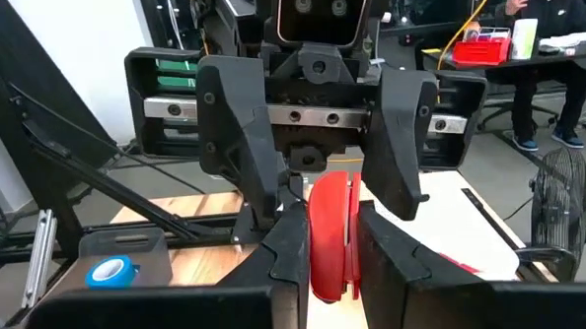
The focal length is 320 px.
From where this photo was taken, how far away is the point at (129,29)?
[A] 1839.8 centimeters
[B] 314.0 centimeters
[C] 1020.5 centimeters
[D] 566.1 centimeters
[B] 314.0 centimeters
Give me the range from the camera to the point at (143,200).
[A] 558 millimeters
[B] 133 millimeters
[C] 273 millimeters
[A] 558 millimeters
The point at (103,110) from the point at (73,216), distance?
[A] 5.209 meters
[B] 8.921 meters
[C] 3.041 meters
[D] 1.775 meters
[C] 3.041 meters
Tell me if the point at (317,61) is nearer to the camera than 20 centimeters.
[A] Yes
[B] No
[A] Yes
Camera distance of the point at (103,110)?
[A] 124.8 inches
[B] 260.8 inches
[A] 124.8 inches
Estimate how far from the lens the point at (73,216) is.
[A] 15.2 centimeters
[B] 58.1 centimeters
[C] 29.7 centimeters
[B] 58.1 centimeters
